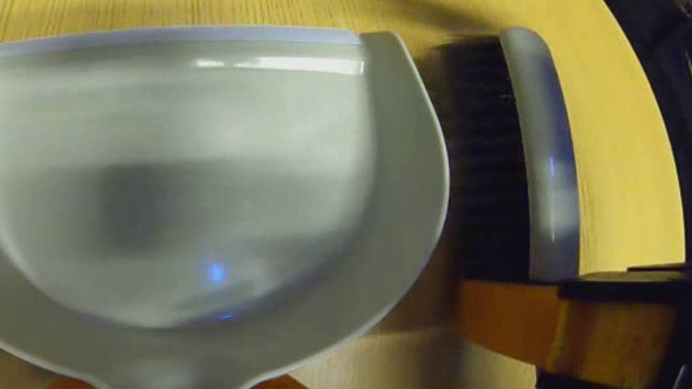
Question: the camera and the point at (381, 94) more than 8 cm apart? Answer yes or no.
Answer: Yes

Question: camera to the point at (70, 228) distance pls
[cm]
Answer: 11.6

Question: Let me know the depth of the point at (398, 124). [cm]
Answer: 15.7

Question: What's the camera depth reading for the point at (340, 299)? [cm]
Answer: 13.2

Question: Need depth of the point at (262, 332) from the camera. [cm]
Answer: 12.3

